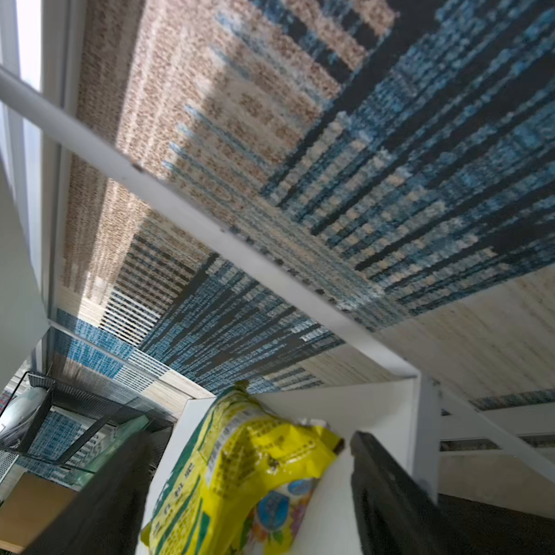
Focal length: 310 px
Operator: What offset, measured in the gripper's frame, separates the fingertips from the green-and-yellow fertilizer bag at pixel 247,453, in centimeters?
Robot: Left 0.2 cm, down 2.2 cm and forward 1.5 cm
